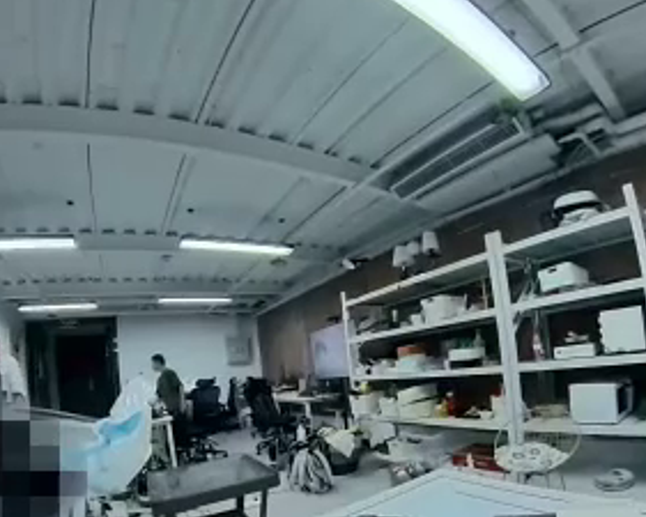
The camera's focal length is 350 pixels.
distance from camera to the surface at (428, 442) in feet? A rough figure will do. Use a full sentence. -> The image puts the surface at (428, 442) at a depth of 8 feet.
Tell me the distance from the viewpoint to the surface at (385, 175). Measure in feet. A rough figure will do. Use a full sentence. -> The surface at (385, 175) sits 11 feet from the camera.
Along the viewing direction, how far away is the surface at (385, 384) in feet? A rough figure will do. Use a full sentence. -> The estimated depth of the surface at (385, 384) from the camera is 12 feet.
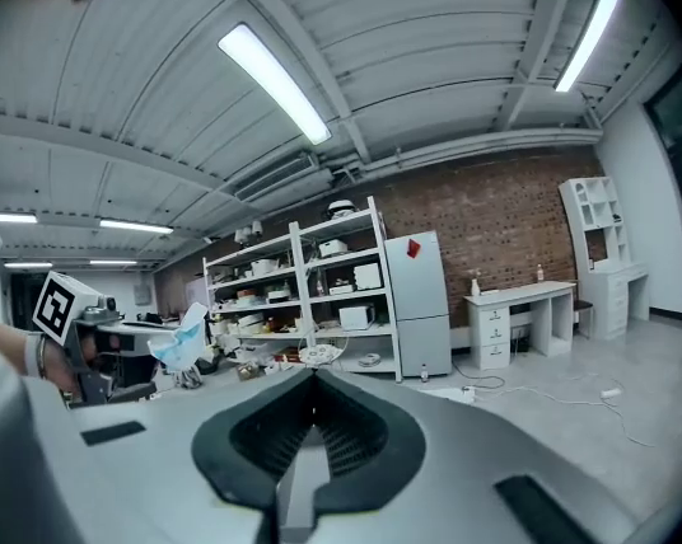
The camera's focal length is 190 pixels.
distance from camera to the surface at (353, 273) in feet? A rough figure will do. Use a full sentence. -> The image puts the surface at (353, 273) at a depth of 9 feet.
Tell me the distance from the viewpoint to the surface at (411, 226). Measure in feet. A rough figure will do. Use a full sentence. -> The surface at (411, 226) sits 8 feet from the camera.
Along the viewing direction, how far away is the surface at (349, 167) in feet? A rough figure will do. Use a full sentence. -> The estimated depth of the surface at (349, 167) from the camera is 8 feet.
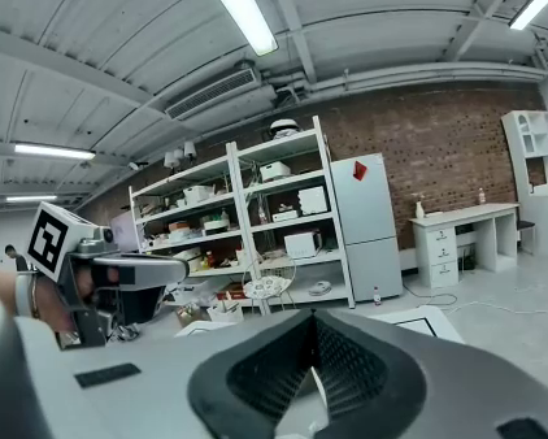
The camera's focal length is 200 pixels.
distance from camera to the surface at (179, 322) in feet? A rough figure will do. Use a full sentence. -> The image puts the surface at (179, 322) at a depth of 8 feet.
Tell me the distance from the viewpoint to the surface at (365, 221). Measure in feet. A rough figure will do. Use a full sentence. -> The surface at (365, 221) sits 6 feet from the camera.
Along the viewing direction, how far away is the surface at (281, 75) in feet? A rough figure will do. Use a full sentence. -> The estimated depth of the surface at (281, 75) from the camera is 7 feet.
